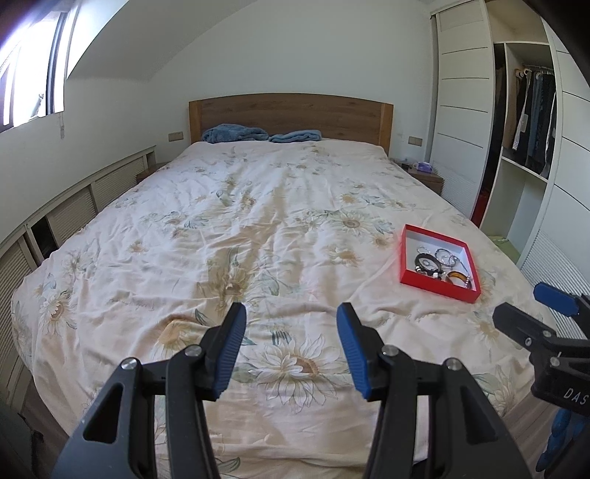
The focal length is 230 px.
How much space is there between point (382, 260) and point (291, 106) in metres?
1.752

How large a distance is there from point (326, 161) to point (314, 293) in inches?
43.26

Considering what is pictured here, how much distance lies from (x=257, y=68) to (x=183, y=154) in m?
1.020

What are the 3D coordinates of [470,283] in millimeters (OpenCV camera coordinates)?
(439, 86, 425)

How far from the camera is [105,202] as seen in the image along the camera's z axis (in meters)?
1.272

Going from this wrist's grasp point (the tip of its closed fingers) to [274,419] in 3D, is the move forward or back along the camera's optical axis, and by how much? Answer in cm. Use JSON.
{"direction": "forward", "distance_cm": 9.1}

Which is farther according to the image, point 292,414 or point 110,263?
point 110,263

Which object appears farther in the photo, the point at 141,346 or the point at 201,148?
the point at 201,148

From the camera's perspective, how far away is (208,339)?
82mm

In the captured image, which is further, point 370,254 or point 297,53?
point 297,53

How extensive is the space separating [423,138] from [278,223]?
2162mm

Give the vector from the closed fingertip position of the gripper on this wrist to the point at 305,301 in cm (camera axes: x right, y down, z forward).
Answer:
(2.3, 5.8, 25.2)

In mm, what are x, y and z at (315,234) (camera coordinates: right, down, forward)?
(63, -36, 600)

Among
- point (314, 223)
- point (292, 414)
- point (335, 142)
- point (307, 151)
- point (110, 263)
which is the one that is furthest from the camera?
point (335, 142)

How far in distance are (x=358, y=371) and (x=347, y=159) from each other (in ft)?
4.968

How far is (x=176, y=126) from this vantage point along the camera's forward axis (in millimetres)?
1779

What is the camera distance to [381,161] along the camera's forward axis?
1.444 meters

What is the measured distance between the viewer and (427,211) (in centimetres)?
74.9

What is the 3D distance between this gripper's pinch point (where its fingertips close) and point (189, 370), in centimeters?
7.6

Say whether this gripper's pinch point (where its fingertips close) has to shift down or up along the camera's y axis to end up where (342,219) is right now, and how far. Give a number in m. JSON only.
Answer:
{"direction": "up", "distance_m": 0.121}

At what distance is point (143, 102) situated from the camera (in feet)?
4.774

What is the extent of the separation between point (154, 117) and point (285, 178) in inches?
71.58

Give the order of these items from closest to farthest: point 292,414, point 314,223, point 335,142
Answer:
point 292,414 → point 314,223 → point 335,142

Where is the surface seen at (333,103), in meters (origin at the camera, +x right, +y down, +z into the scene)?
(0.362, -1.279, 1.684)

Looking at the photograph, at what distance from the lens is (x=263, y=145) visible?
1481mm

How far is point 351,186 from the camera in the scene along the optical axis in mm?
940

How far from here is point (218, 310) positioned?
373 millimetres
